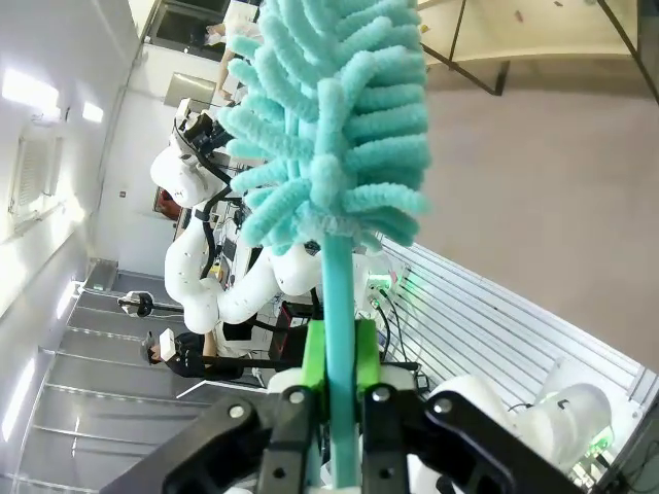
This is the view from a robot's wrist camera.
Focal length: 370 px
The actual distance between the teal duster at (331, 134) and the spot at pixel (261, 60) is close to 33 mm.
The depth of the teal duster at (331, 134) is 99 mm.
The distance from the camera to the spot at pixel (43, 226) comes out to 2777 mm.
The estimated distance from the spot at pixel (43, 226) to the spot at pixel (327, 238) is 3800 mm.
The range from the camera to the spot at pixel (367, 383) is 108 mm.
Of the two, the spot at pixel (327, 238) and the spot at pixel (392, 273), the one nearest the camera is the spot at pixel (327, 238).
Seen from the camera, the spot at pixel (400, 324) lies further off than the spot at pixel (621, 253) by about 675 mm.
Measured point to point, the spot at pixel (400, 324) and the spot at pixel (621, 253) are 751 mm apart.
